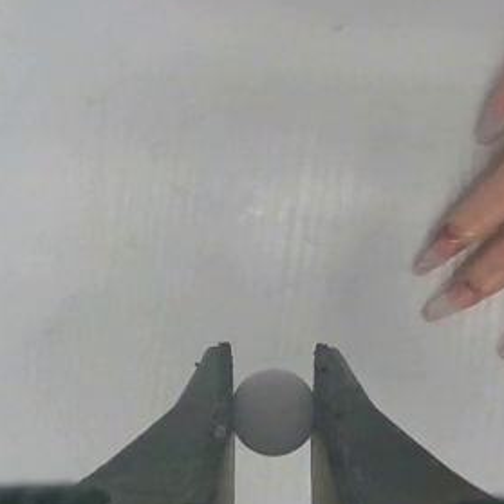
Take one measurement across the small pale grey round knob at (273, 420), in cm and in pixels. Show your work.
Actual size ≈ 1.5 cm
Endpoints: (273, 371), (273, 456)
Apparent size = 456 − 371 = 85 px
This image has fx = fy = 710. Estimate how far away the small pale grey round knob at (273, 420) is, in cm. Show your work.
Depth = focal length × actual size ÷ apparent size = 710 × 1.5 ÷ 85 = 12.5 cm
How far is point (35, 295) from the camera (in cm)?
28.9
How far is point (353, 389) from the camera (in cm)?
11.6
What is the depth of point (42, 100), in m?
0.280
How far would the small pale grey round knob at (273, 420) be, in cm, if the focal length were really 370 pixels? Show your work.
Depth = focal length × actual size ÷ apparent size = 370 × 1.5 ÷ 85 = 6.5 cm
